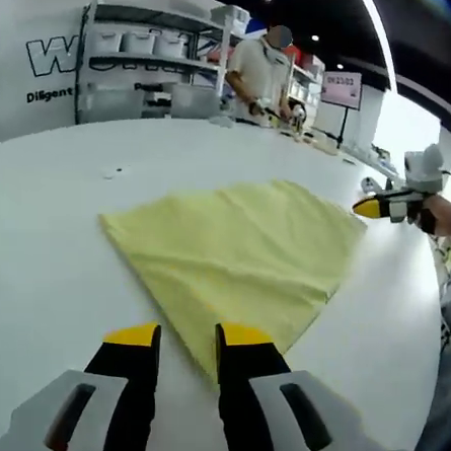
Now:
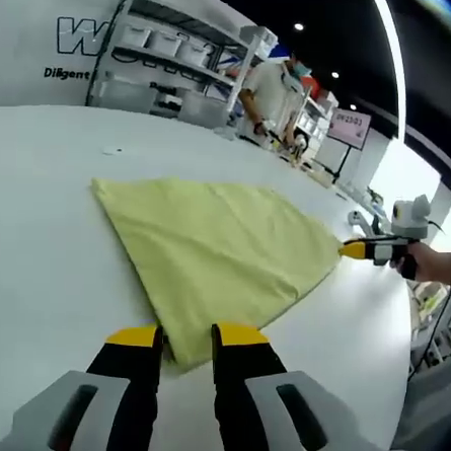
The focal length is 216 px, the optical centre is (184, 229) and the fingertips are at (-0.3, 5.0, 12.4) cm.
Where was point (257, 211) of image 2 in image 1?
[273, 209]
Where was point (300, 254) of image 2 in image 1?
[323, 249]
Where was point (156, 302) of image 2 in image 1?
[189, 343]
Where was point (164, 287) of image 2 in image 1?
[196, 326]
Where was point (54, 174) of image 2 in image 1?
[58, 217]
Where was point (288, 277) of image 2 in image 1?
[315, 280]
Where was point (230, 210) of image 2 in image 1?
[245, 215]
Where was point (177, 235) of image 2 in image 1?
[199, 263]
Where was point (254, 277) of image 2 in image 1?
[284, 292]
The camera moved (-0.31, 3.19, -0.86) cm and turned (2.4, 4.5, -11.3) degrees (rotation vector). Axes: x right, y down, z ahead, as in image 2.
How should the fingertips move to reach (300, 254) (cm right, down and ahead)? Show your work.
In image 1: (323, 249)
Lens distortion: too large to triangulate
Estimated depth: about 25.3 cm
Right of the camera: about 15.2 cm
Down from the camera: about 3.3 cm
Offset = (right, down, depth) - fingertips = (15.2, 3.3, 25.3) - (-0.3, 5.0, 12.4) = (15.5, -1.7, 12.9) cm
If I closed now, would that point be between the fingertips? no
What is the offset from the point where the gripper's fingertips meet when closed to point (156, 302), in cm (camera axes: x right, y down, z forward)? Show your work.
In image 1: (189, 343)
Lens distortion: too large to triangulate
Estimated depth: about 13.4 cm
Right of the camera: about -1.8 cm
Down from the camera: about 4.8 cm
Offset = (right, down, depth) - fingertips = (-1.8, 4.8, 13.4) - (-0.3, 5.0, 12.4) = (-1.5, -0.2, 1.0) cm
If I closed now, would that point be between the fingertips? maybe
